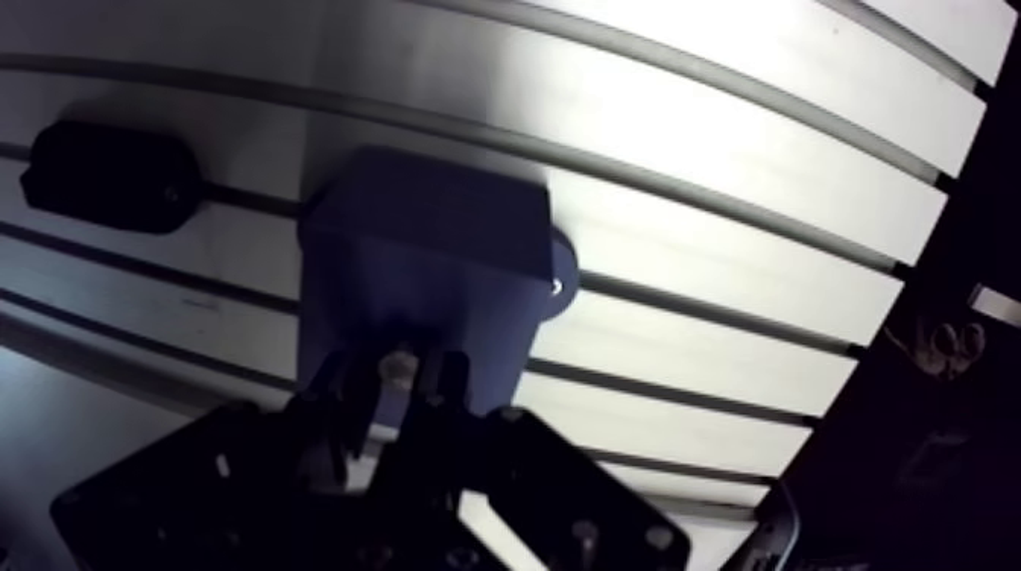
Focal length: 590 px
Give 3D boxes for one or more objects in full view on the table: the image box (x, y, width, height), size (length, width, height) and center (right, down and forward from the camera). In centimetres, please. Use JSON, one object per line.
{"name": "black plastic part", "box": [21, 121, 184, 113], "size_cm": [9.9, 4.3, 2.6], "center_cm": [-18.2, -5.1, 21.5]}

